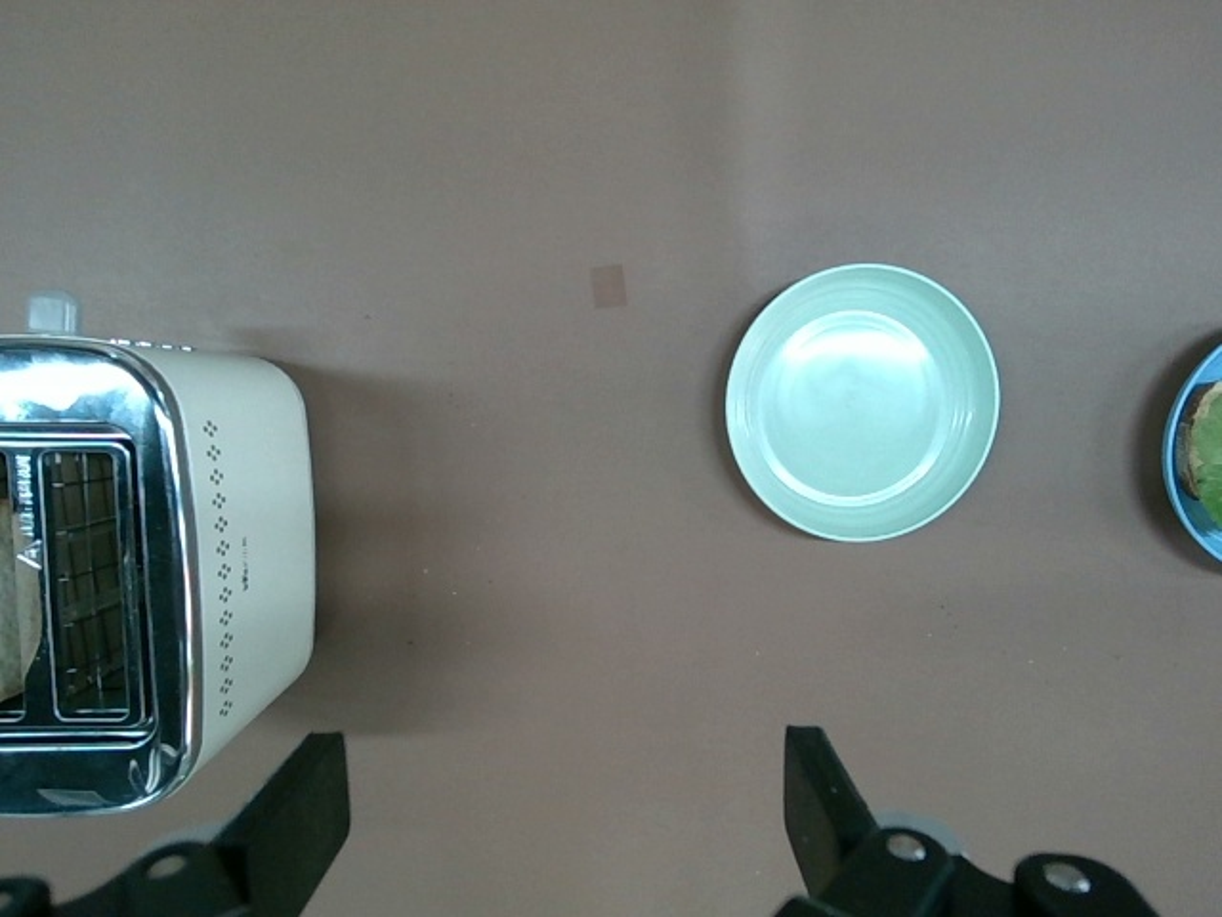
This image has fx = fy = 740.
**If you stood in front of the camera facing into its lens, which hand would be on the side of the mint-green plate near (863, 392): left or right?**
left

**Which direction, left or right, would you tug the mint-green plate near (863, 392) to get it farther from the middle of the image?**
right

